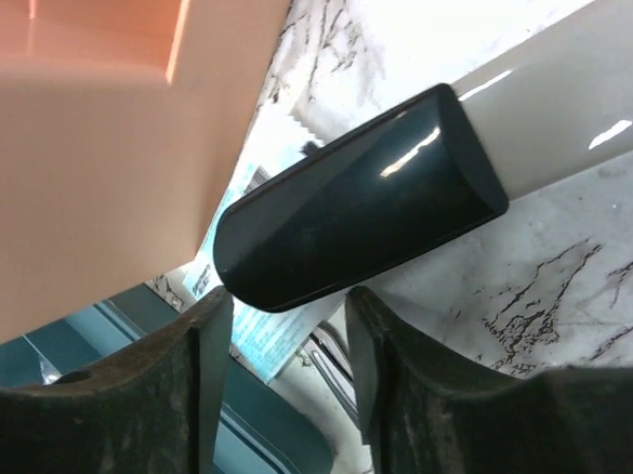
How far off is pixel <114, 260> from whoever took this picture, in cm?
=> 13.9 cm.
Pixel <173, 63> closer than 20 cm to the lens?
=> Yes.
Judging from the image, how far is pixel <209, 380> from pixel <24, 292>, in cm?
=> 5.7 cm.
